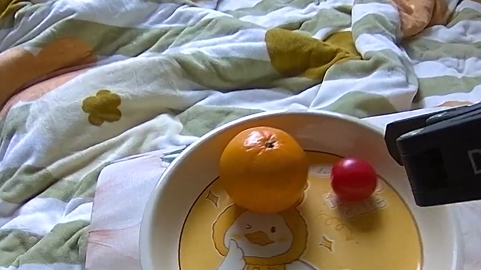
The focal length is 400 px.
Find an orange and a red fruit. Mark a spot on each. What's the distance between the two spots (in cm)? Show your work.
Orange: pixel (263, 163), depth ≈ 23.8 cm
Red fruit: pixel (352, 175), depth ≈ 24.8 cm
Offset in the image plane ≈ 6.1 cm
Depth offset = 24.8 − 23.8 = 1.0 cm
Straight-line distance = √(offset in the image plane² + depth offset²) = √(6.1² + 1.0²) = 6.2 cm
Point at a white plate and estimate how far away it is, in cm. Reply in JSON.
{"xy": [325, 132], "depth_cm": 28.4}
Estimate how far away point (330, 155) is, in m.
0.288
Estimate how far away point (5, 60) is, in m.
0.683
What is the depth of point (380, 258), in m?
0.233
